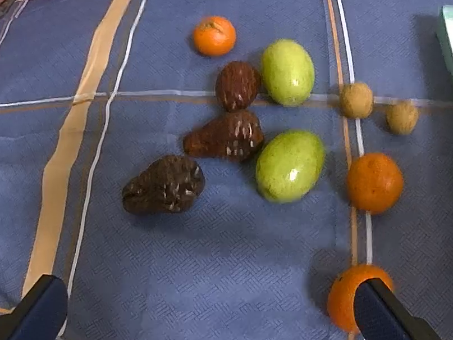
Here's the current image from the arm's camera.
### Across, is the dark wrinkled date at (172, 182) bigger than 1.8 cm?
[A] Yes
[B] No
[A]

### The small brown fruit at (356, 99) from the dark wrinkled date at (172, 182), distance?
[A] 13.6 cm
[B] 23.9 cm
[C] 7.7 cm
[A]

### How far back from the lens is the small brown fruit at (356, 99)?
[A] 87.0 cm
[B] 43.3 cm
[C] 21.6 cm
[C]

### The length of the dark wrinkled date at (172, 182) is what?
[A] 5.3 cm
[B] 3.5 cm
[A]

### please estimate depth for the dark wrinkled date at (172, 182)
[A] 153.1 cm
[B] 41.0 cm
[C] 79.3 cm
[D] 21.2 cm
[D]

